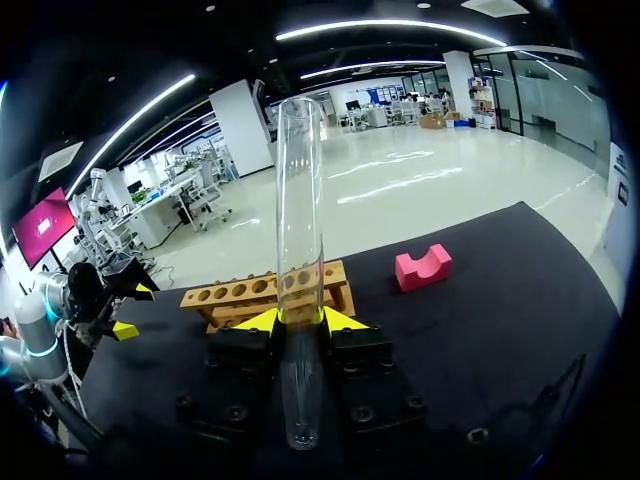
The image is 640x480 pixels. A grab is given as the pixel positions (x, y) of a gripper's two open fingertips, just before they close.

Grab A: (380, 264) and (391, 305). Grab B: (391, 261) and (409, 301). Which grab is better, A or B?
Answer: B

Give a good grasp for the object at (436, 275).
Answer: [[413, 256], [434, 292]]

